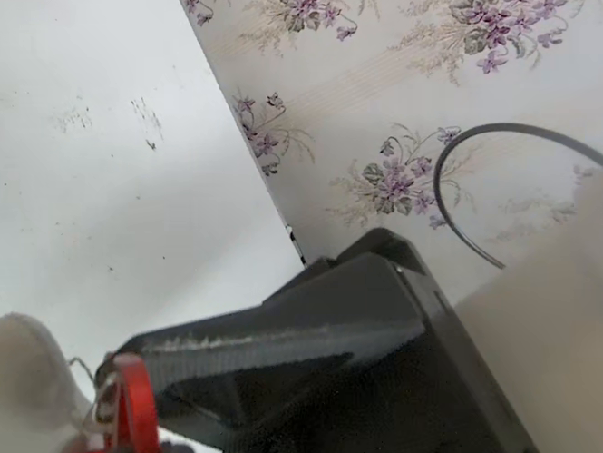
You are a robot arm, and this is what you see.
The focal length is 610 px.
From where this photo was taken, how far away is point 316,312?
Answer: I'd say 6 in.
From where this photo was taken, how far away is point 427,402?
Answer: I'd say 6 in.
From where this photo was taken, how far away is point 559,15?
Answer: I'd say 27 in.
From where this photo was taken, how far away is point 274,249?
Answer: I'd say 28 in.
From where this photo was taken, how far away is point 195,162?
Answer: I'd say 24 in.
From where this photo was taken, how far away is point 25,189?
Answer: I'd say 16 in.
